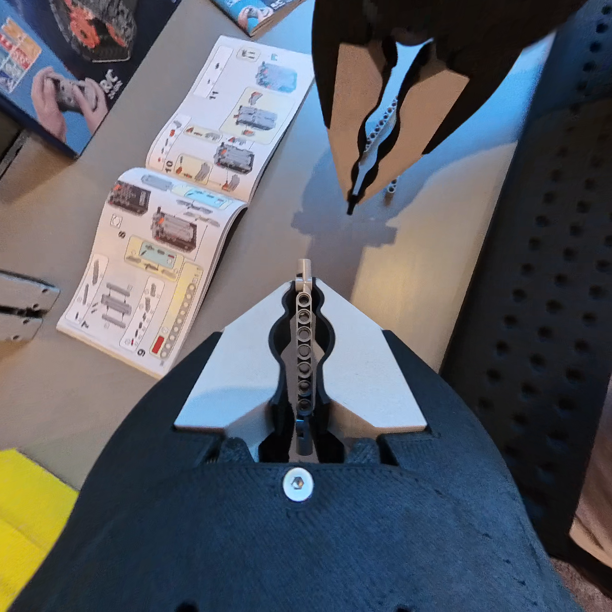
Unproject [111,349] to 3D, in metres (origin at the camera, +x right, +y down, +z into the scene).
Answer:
(-0.178, 0.040, 0.236)

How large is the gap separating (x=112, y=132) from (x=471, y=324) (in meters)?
0.41

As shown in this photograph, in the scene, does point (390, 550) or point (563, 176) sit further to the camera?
point (563, 176)

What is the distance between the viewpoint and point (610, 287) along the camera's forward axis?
0.18 meters

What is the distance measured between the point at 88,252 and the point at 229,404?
28.7cm

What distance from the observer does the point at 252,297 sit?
0.766ft

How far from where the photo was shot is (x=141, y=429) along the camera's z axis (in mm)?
64

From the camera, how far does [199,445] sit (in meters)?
0.06

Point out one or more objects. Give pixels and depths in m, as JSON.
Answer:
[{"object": "grey holed beam", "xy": [303, 351], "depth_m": 0.122}, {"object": "open instruction booklet", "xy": [185, 212], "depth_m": 0.233}]

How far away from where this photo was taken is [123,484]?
0.177ft

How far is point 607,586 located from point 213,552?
0.54 m

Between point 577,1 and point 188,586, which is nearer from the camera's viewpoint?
point 188,586

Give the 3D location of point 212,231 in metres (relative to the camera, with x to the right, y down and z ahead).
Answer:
(-0.083, -0.066, 0.228)

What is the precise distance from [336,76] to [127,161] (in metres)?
0.26

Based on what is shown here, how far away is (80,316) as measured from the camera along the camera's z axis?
245 millimetres

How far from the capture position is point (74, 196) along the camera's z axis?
0.902ft

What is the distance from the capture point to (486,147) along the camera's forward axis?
0.782 feet

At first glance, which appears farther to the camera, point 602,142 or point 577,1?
point 602,142
